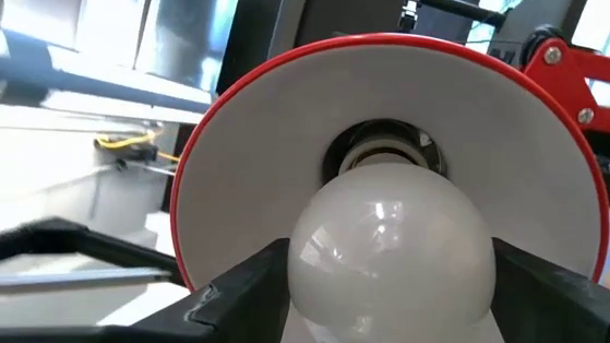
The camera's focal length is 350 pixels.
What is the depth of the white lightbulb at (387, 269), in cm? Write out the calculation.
Physical span ≈ 5.4 cm
Opposite edges: (288, 269), (494, 269)
Span in the image = 494 − 288 = 206 px
Depth = focal length × physical span / span in the image = 350 × 5.4 / 206 = 9.2 cm
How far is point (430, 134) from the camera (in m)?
0.127
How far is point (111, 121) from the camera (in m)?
2.443
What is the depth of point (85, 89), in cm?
123.8
